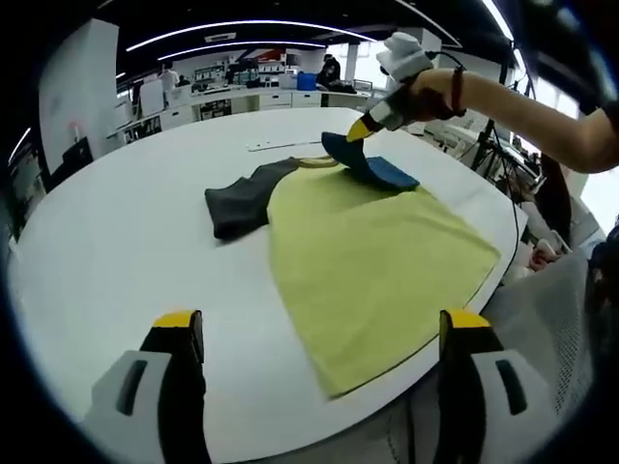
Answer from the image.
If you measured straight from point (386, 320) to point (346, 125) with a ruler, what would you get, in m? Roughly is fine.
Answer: 0.79 m
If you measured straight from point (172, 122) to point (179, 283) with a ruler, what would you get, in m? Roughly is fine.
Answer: 2.15 m
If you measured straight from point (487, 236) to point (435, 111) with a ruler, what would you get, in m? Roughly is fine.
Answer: 0.28 m
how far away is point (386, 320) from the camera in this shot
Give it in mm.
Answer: 192 mm
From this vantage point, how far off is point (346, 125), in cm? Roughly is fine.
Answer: 77 cm
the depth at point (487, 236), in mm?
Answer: 316 mm
